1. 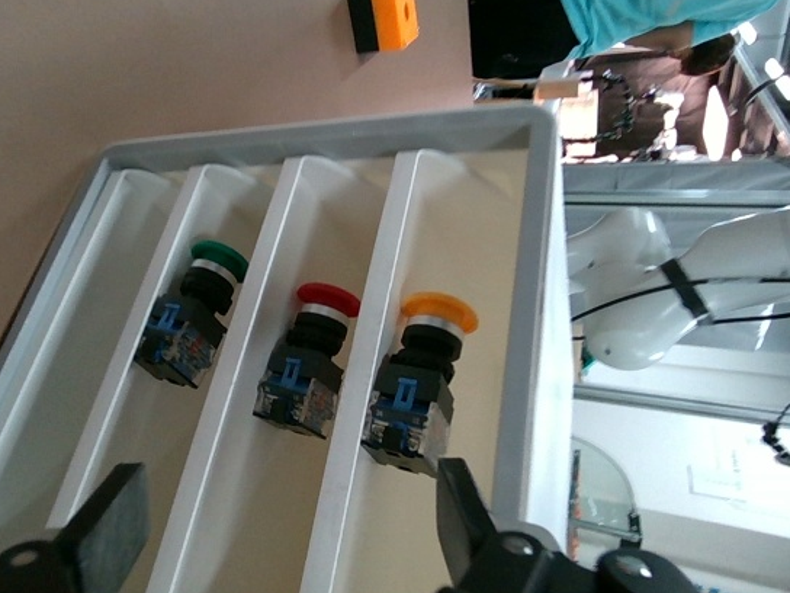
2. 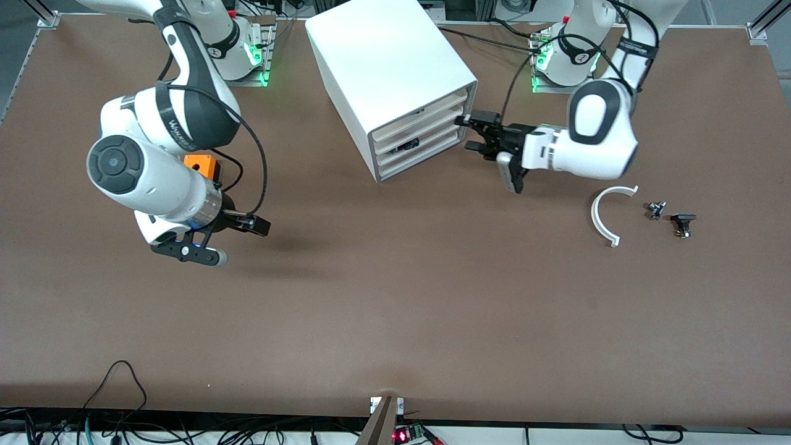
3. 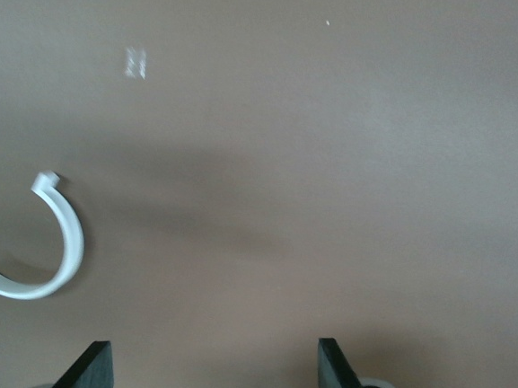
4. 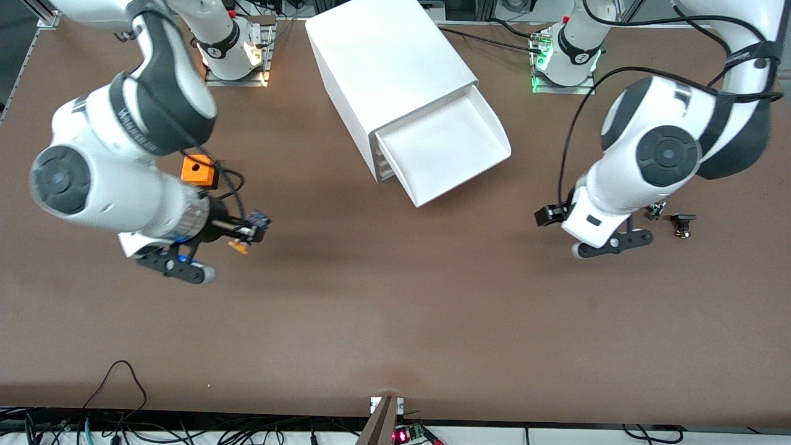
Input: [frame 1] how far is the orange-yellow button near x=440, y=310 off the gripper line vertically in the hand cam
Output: I'd say 3.4 centimeters up.
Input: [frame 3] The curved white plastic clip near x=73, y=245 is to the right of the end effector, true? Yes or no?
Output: no
